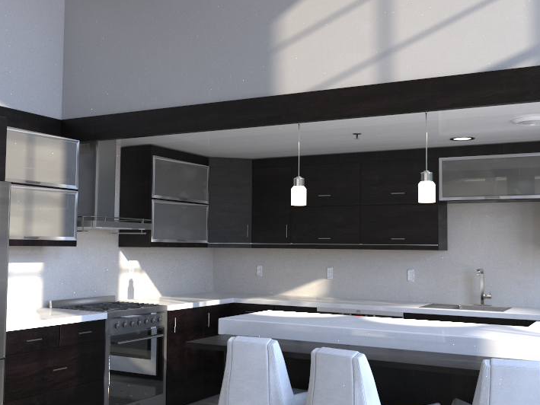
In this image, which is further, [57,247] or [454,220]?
[454,220]

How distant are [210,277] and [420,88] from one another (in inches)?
157

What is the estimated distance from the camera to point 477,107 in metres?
4.34

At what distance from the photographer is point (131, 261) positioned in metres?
6.22

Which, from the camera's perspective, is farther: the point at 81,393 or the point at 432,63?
the point at 81,393

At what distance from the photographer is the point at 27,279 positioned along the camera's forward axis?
5.14 metres

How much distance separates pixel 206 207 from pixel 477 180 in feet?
8.46

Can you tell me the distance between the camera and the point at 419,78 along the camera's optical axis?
4.09 meters

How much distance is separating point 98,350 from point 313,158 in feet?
9.26

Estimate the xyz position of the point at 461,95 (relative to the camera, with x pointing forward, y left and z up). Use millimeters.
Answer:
(3934, -1105, 619)

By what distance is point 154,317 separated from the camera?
5406mm

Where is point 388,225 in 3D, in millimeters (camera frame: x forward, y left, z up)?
(6183, -1082, -212)

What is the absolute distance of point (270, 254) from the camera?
23.3 feet

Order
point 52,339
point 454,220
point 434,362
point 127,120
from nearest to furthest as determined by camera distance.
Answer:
point 434,362, point 52,339, point 127,120, point 454,220

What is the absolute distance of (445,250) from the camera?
6171 mm

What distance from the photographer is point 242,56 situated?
4689 mm

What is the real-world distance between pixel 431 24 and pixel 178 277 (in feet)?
12.6

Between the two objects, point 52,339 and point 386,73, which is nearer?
point 386,73

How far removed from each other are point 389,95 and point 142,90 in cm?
195

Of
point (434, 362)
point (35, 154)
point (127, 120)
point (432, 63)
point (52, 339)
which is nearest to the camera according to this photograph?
point (434, 362)

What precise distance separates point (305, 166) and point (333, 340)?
3.19 m

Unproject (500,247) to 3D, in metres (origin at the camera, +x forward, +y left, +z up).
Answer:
(6.03, -2.04, -0.40)

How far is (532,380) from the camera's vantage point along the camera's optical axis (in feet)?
8.71
